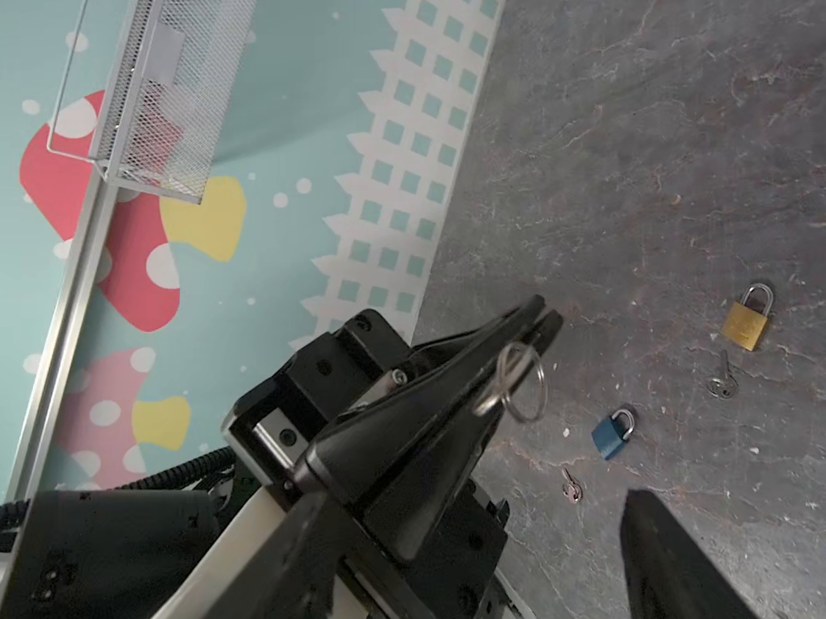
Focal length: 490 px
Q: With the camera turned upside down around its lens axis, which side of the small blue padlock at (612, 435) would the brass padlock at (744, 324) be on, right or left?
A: left
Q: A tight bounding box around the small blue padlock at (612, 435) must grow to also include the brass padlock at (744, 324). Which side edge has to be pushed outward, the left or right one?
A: right
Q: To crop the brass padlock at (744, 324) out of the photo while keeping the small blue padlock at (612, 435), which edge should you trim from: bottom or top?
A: top
